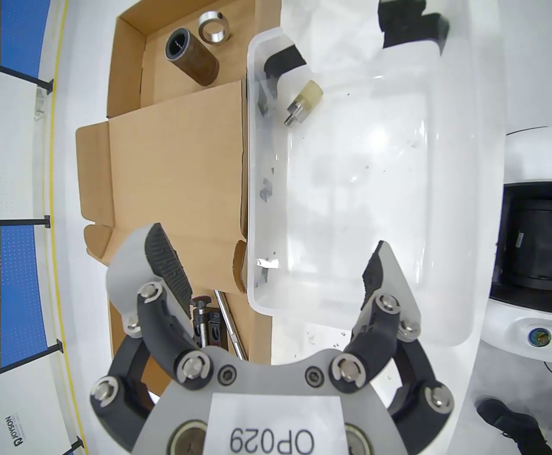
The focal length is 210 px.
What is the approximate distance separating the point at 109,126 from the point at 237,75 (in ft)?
0.83

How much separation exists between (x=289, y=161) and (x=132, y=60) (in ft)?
1.35

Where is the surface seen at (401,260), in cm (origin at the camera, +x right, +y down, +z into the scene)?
(16.5, 3.5, 24.7)

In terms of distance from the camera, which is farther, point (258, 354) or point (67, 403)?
point (67, 403)

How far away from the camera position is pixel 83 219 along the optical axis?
1.77 meters

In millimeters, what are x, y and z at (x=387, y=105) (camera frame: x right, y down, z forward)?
(149, -155, 245)

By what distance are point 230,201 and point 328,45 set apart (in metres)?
0.25

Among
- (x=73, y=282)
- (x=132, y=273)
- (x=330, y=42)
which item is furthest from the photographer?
(x=73, y=282)

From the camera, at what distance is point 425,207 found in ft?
0.77

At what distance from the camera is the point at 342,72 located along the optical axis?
263 mm

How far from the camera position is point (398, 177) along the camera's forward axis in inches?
9.62

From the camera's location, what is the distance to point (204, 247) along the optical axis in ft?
0.99

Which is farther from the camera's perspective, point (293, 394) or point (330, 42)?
point (330, 42)

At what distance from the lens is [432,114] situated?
8.95 inches

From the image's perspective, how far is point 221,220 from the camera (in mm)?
289

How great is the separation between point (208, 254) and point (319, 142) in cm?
21.8

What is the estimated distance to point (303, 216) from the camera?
29.1 centimetres
